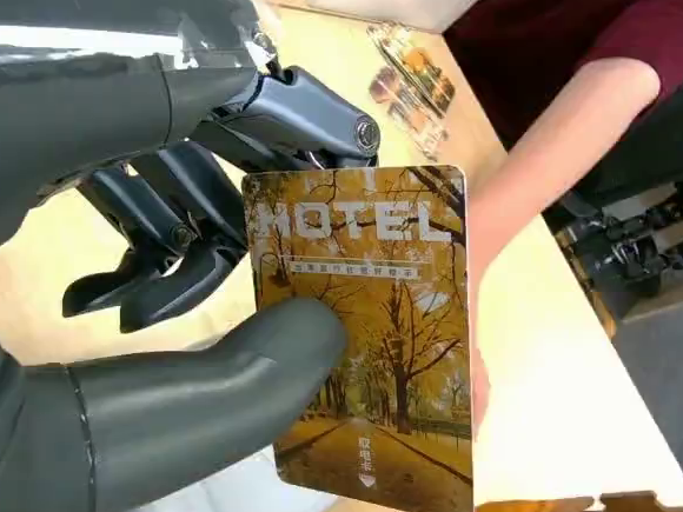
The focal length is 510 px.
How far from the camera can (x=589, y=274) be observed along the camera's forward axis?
6.831 feet

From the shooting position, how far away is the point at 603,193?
2.610 feet

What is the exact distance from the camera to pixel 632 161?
0.772m

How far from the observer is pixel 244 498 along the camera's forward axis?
0.182m

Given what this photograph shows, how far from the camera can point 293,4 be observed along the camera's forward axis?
382mm

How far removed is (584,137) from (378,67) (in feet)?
0.568

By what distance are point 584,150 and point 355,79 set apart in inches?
7.41

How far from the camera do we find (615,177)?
0.784 meters

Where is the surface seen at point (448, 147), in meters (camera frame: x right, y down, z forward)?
(0.092, -0.094, 0.440)

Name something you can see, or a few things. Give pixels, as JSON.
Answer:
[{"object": "card", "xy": [382, 326]}]

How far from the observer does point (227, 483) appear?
0.591 feet

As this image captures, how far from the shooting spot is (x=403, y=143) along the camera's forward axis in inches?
15.74

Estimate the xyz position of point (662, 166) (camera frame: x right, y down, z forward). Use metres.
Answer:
(0.471, -0.132, 0.742)

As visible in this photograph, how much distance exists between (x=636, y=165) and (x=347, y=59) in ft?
1.896

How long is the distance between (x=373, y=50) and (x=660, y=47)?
242 mm
